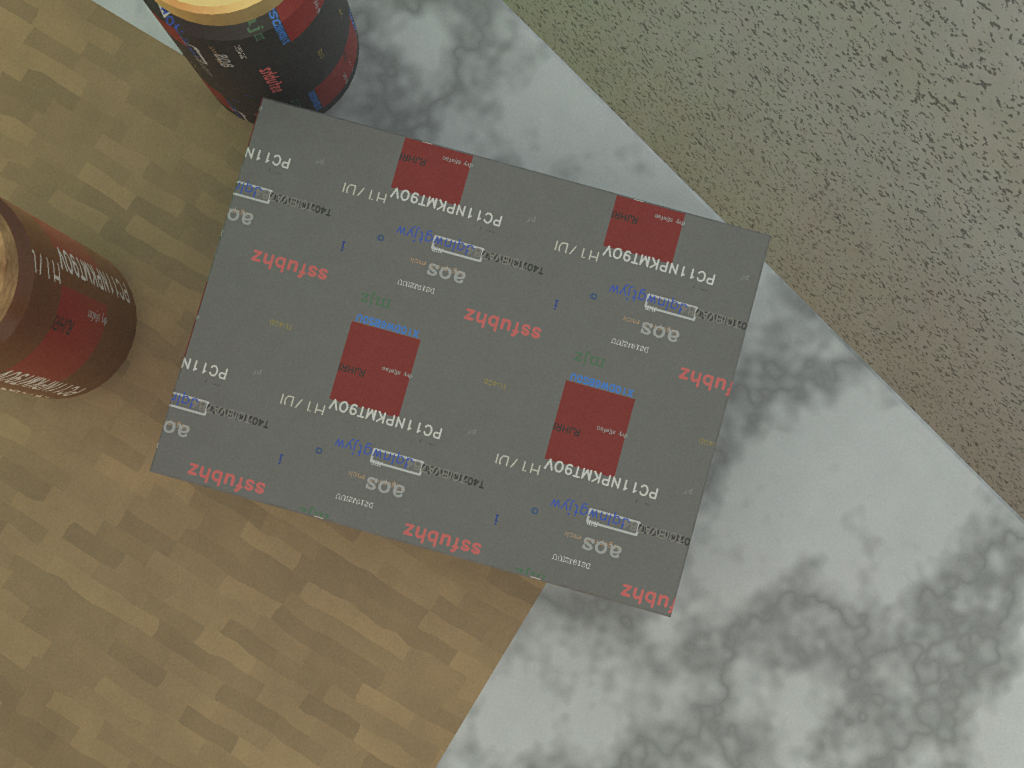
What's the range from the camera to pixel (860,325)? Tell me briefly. Looks like 95.5 cm.
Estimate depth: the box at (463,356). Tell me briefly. It's about 50.4 cm away.
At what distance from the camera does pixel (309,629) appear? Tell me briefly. Maybe 55.4 cm.
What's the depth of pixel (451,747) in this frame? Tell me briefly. Somewhere near 55.1 cm.
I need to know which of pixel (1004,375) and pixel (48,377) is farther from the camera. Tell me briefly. It would be pixel (1004,375).
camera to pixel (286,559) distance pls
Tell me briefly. I'd estimate 55.7 cm.
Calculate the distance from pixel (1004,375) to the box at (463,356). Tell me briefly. 44.8 cm or so.
